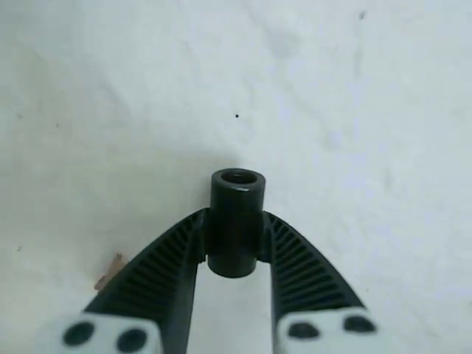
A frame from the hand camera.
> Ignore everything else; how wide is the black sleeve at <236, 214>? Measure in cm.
The black sleeve at <236, 214>: about 2.0 centimetres.
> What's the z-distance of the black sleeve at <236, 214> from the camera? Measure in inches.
Estimated at 4.4 inches.
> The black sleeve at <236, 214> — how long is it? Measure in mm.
40 millimetres.
